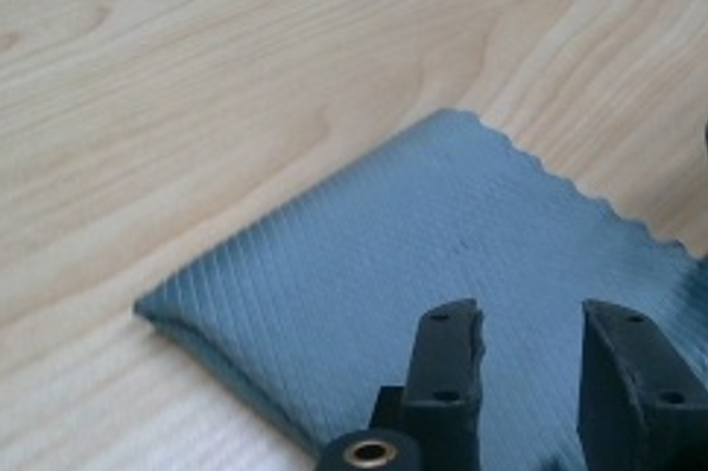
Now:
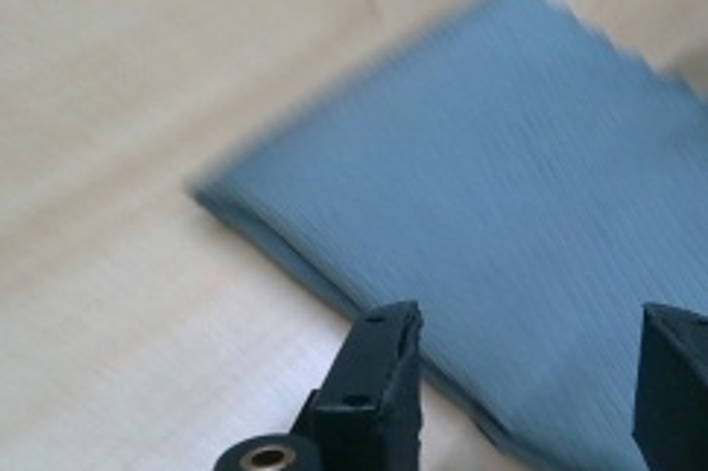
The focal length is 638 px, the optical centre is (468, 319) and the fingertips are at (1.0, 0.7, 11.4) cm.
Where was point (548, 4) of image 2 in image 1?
[485, 131]
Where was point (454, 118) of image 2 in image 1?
[392, 236]
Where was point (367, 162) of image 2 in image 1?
[307, 278]
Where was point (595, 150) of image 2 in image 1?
[524, 270]
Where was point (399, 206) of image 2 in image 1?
[336, 322]
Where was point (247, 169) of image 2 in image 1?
[191, 284]
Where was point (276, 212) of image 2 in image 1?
[218, 328]
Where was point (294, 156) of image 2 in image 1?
[235, 270]
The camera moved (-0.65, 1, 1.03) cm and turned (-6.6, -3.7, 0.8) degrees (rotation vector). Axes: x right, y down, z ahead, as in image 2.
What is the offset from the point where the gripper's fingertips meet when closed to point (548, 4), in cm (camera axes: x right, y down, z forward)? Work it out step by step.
In image 1: (485, 131)
Lens distortion: small
Without the rotation = (485, 131) rotated by (6.6, 3.7, -0.8) degrees = (525, 46)
Parallax in y = 46 - 4 = 42 px
Pixels from centre = 46 - 319 = -273 px
Depth = (focal length * move down - pixels from centre * move ahead) / parallax = (638 * 1 - (-273) * 1.03) / 42 = (638 - (-281.19)) / 42 = 919.19 / 42 = 21.9 cm
Right of the camera = (x - centre x) * depth / focal length = (548 - 468) * 21.9 / 638 = 2.7 cm
Down from the camera = (y - centre y) * depth / focal length = (4 - 319) * 21.9 / 638 = -10.8 cm
From the fingertips = (right, down, depth) - fingertips = (2.7, -10.8, 21.9) - (1.0, 0.7, 11.4) = (1.7, -11.5, 10.5) cm
Between the fingers? no
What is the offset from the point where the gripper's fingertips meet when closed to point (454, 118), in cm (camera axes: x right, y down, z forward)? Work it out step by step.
In image 1: (392, 236)
Lens distortion: small
Without the rotation = (392, 236) rotated by (6.6, 3.7, -0.8) degrees = (431, 161)
Parallax in y = 161 - 118 = 43 px
Pixels from centre = 161 - 319 = -158 px
Depth = (focal length * move down - pixels from centre * move ahead) / parallax = (638 * 1 - (-158) * 1.03) / 43 = (638 - (-162.74)) / 43 = 800.74 / 43 = 18.6 cm
Right of the camera = (x - centre x) * depth / focal length = (454 - 468) * 18.6 / 638 = -0.4 cm
Down from the camera = (y - centre y) * depth / focal length = (118 - 319) * 18.6 / 638 = -5.9 cm
From the fingertips = (right, down, depth) - fingertips = (-0.4, -5.9, 18.6) - (1.0, 0.7, 11.4) = (-1.4, -6.6, 7.2) cm
Between the fingers? no
